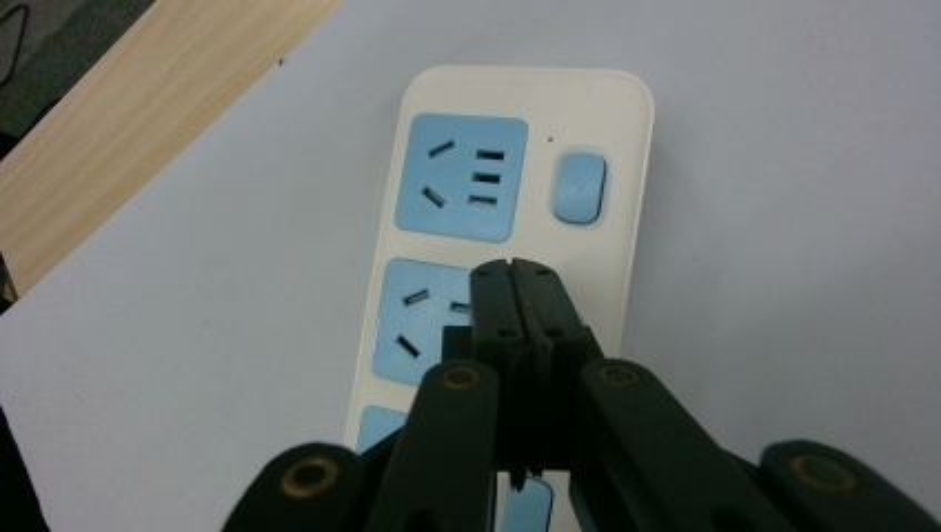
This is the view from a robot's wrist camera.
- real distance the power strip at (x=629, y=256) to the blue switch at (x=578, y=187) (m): 0.02
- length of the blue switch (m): 0.02
